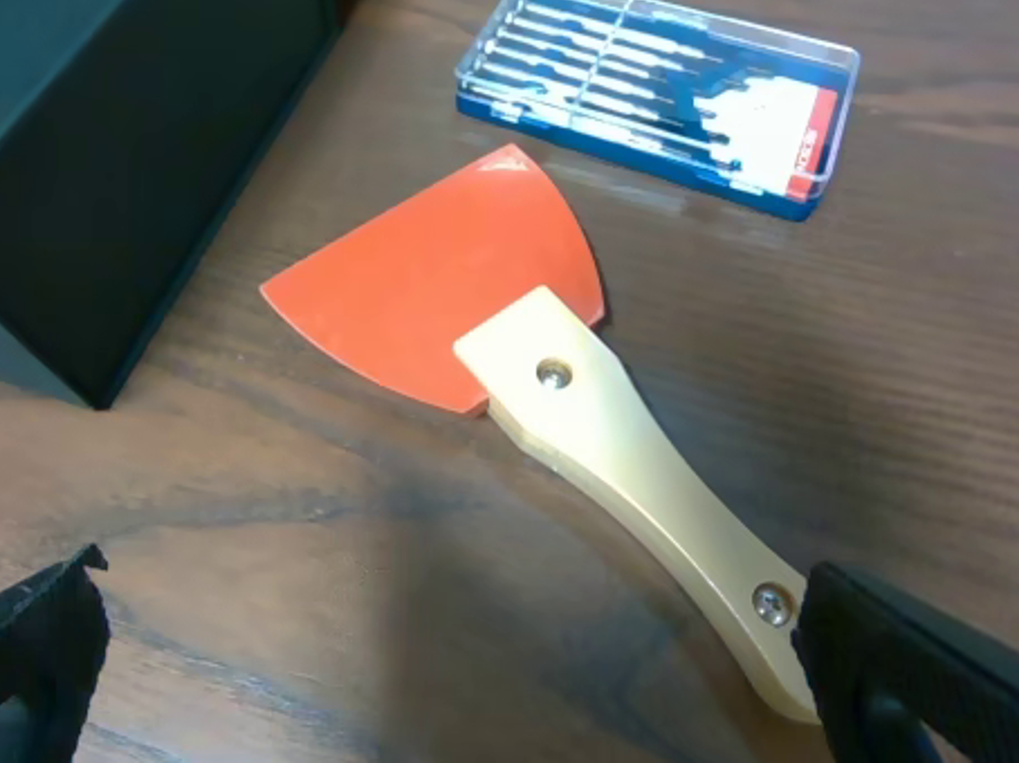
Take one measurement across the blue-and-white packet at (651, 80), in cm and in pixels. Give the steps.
Real span ≈ 13.5 cm
Edge pixels: (485, 26), (839, 141)
Apparent span = √((839 − 485)² + (141 − 26)²) = 372 px
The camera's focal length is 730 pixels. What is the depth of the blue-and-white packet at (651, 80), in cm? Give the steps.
Distance = focal length × real span / apparent span = 730 × 13.5 / 372 = 26.5 cm
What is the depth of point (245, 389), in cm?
21.2
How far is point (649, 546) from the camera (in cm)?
18.5
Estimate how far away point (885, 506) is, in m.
0.190
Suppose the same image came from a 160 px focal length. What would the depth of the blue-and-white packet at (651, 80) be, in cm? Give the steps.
Distance = focal length × real span / apparent span = 160 × 13.5 / 372 = 5.8 cm
